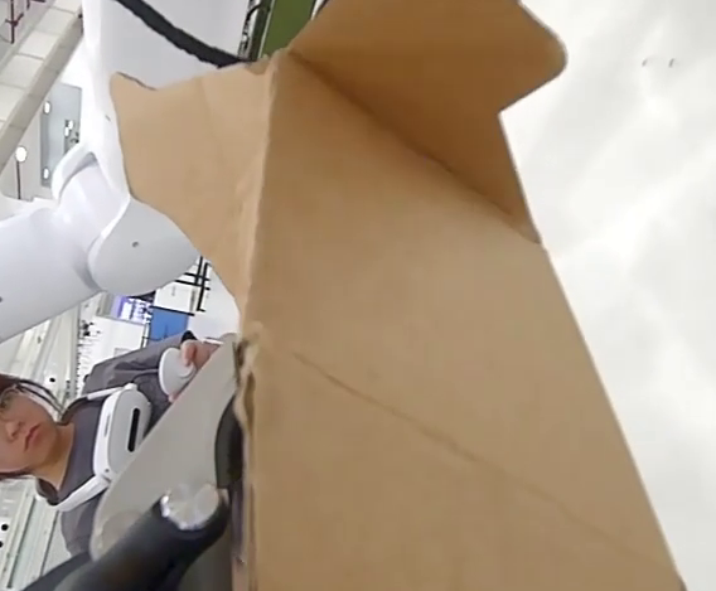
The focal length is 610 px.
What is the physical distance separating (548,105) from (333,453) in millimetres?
452

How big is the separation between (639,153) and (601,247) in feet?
0.190

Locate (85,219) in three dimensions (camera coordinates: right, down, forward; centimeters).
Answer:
(-20.1, -5.6, 41.7)

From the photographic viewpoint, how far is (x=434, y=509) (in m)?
0.067

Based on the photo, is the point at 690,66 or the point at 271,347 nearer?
the point at 271,347

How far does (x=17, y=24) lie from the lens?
20.148ft

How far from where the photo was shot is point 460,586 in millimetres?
63

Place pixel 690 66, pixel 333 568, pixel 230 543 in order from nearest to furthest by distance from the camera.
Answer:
1. pixel 333 568
2. pixel 230 543
3. pixel 690 66

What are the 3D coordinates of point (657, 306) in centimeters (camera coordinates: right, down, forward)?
(15.7, 0.6, 33.3)

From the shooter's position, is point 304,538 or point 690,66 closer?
point 304,538

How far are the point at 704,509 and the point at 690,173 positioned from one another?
6.66 inches

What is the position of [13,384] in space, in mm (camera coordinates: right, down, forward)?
(-594, 150, 945)

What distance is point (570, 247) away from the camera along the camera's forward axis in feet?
1.353

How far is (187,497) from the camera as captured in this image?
7.9cm

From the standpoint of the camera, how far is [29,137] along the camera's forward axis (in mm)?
5744

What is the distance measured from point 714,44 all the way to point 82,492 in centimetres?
95.0

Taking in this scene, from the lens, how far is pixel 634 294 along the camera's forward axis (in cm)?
35.1

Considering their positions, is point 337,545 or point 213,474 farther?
point 213,474

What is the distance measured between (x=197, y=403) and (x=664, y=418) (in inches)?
11.15

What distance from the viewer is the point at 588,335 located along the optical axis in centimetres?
38.1

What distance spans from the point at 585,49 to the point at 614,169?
10.3 cm

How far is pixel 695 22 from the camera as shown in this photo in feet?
1.113

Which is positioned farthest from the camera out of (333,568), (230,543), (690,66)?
(690,66)
